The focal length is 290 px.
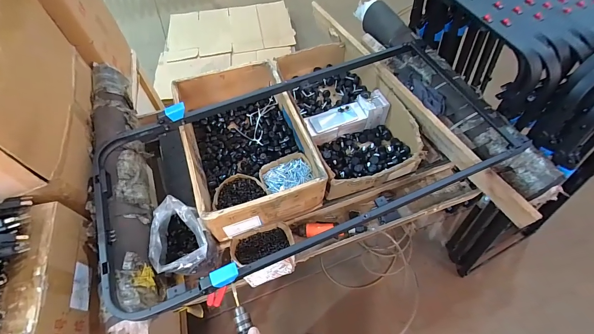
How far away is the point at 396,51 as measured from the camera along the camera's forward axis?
1.024 m

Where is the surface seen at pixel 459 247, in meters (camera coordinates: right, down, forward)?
(0.786, 0.393, 1.426)

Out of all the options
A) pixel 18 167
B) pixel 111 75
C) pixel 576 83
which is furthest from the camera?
pixel 111 75

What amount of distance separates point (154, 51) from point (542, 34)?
253.6 cm

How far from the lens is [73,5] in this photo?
90.2cm

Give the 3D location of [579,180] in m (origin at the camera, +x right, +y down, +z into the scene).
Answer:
(1.273, 0.062, 1.323)

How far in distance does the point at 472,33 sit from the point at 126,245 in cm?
155.9

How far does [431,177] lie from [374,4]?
0.750 m

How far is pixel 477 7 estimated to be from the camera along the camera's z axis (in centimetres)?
85.6

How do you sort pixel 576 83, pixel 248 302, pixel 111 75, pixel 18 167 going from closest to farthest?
1. pixel 18 167
2. pixel 576 83
3. pixel 111 75
4. pixel 248 302

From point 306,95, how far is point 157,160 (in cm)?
60.7

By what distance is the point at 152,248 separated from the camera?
0.718m

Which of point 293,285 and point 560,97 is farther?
point 293,285

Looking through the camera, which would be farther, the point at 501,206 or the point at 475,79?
the point at 475,79

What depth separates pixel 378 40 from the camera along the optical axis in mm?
1183

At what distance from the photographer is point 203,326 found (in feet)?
4.327

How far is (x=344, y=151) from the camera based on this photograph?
1015mm

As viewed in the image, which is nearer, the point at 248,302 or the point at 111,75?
the point at 111,75

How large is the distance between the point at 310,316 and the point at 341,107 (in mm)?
1014

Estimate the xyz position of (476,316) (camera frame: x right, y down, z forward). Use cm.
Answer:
(81.6, 68.2, 133.9)

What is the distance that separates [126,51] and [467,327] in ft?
6.468

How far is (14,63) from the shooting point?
61.2 centimetres

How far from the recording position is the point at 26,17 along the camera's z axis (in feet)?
2.302
